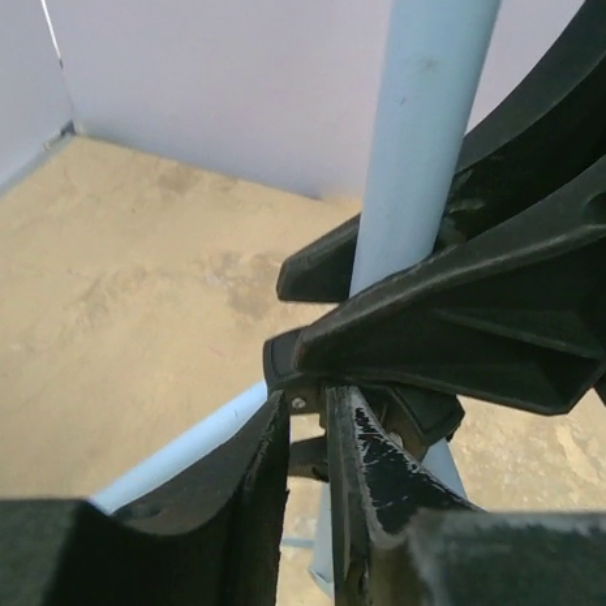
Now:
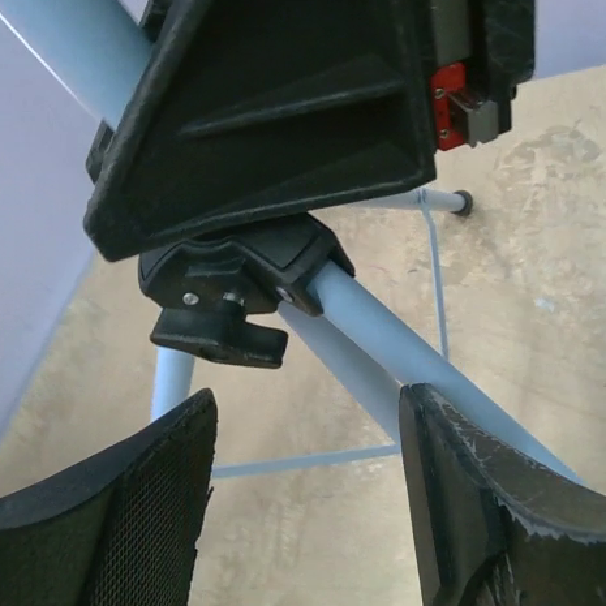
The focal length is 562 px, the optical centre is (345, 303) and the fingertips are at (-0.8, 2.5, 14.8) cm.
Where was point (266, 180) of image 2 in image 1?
[447, 359]
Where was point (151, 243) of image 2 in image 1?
[341, 371]
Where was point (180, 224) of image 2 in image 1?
[373, 367]
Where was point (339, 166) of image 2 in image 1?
[499, 369]
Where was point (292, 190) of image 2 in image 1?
[463, 376]
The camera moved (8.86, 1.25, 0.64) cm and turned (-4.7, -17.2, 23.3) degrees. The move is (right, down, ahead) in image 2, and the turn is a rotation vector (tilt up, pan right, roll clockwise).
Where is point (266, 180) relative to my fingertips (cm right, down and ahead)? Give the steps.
Match in image 1: (447, 359)
Lens distortion: small
Corrected for the turn = (447, 359) rotated by (4.7, 17.2, -23.3) degrees = (639, 231)
Shift in x = 639 - 266 = 373 px
Pixels from centre = 639 - 345 = 294 px
Depth = (focal length × move right - pixels from centre × move ahead) / shift = (562 × 8.86 - 294 × 0.64) / 373 = (4979.32 - 188.16) / 373 = 4791.16 / 373 = 12.8 cm
Right of the camera = (x - centre x) × depth / focal length = (266 - 345) × 12.8 / 562 = -1.8 cm
Down from the camera = (y - centre y) × depth / focal length = (180 - 303) × 12.8 / 562 = -2.8 cm
Offset = (right, down, depth) - fingertips = (-1.8, -2.8, 12.8) - (-0.8, 2.5, 14.8) = (-1.0, -5.3, -2.0) cm
Would closing now pinch that exact spot? no
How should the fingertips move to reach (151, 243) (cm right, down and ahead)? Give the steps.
Match in image 1: (341, 371)
Lens distortion: small
Corrected for the turn = (341, 371) rotated by (4.7, 17.2, -23.3) degrees = (529, 288)
Shift in x = 529 - 151 = 378 px
Pixels from centre = 529 - 345 = 184 px
Depth = (focal length × move right - pixels from centre × move ahead) / shift = (562 × 8.86 - 184 × 0.64) / 378 = (4979.32 - 117.76) / 378 = 4861.56 / 378 = 12.9 cm
Right of the camera = (x - centre x) × depth / focal length = (151 - 345) × 12.9 / 562 = -4.5 cm
Down from the camera = (y - centre y) × depth / focal length = (243 - 303) × 12.9 / 562 = -1.4 cm
Offset = (right, down, depth) - fingertips = (-4.5, -1.4, 12.9) - (-0.8, 2.5, 14.8) = (-3.7, -3.9, -1.9) cm
Would closing now pinch that exact spot? no
